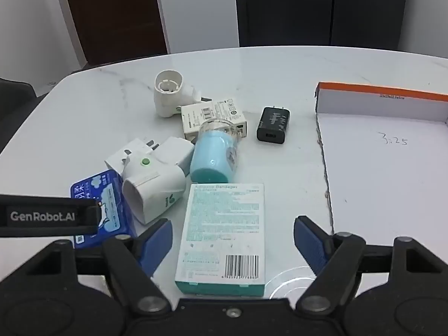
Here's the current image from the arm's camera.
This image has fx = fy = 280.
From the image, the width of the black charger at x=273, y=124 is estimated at 3 cm.
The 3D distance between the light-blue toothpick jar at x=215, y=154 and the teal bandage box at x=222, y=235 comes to 9 cm.
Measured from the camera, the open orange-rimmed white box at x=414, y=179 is 28 cm away.
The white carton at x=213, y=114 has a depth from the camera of 35 cm.
